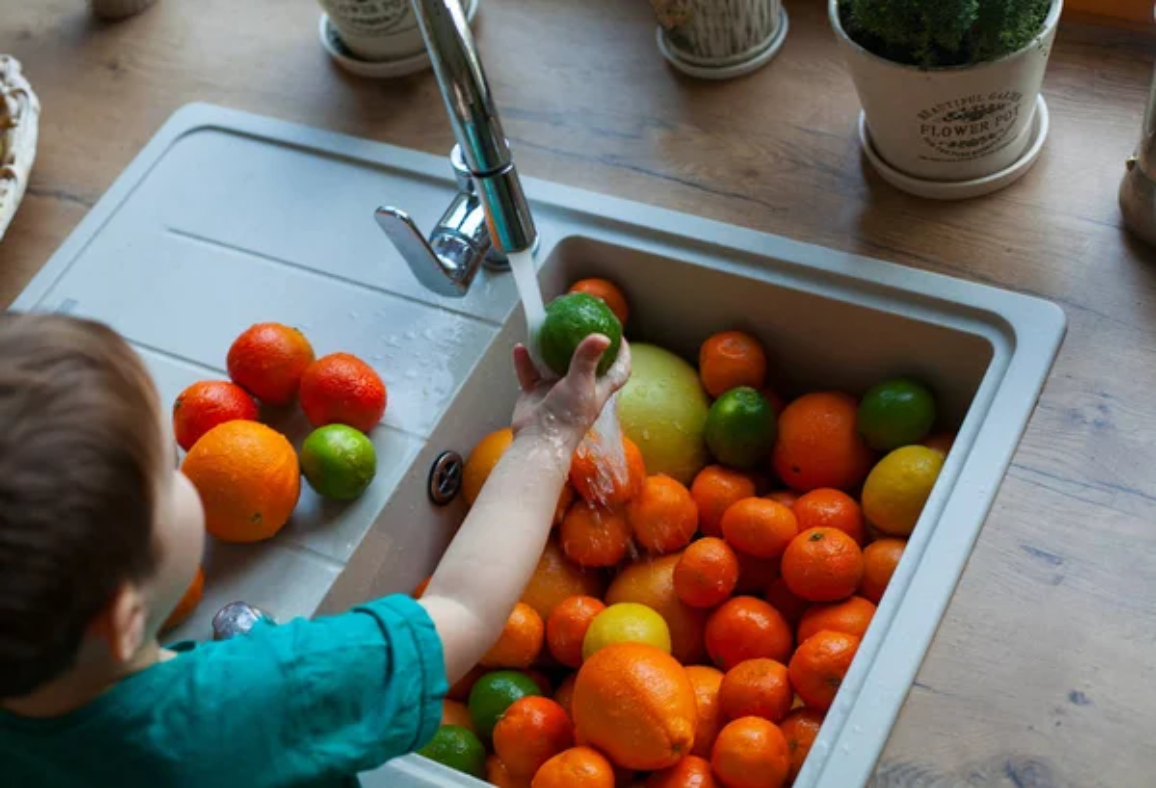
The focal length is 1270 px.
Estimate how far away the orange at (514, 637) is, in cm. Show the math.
Opposite edges: (528, 604), (488, 668)
Real size ≈ 6.6 cm
Size in pixels = √((528 − 488)² + (668 − 604)²) = 75 px
Distance = focal length × real size / size in pixels = 1270 × 6.6 / 75 = 111.8 cm
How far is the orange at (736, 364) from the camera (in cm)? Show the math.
Opposite edges: (698, 364), (766, 364)
Real size ≈ 6.5 cm
Size in pixels = 766 − 698 = 68 px
Distance = focal length × real size / size in pixels = 1270 × 6.5 / 68 = 121.4 cm
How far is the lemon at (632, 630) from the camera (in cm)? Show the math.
Opposite edges: (582, 642), (670, 634)
Real size ≈ 7.5 cm
Size in pixels = √((670 − 582)² + (642 − 634)²) = 88 px
Distance = focal length × real size / size in pixels = 1270 × 7.5 / 88 = 108.2 cm
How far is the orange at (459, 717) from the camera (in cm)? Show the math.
Opposite edges: (441, 722), (472, 722)
Real size ≈ 2.8 cm
Size in pixels = 472 − 441 = 31 px
Distance = focal length × real size / size in pixels = 1270 × 2.8 / 31 = 114.7 cm
